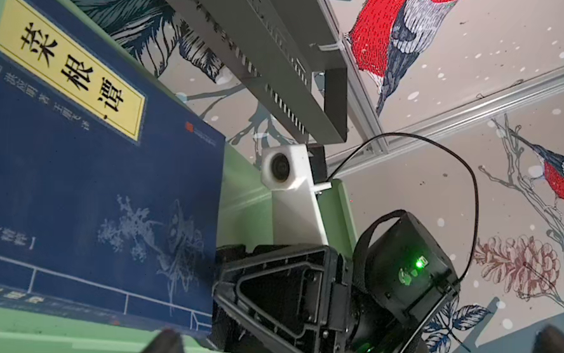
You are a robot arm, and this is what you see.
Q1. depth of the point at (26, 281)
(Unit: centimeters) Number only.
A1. 21

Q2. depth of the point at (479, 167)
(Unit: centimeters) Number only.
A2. 90

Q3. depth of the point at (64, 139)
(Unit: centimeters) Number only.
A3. 23

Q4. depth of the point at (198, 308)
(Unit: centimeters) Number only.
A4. 30

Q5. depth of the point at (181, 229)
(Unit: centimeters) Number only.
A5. 30

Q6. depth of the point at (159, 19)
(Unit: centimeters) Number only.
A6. 56

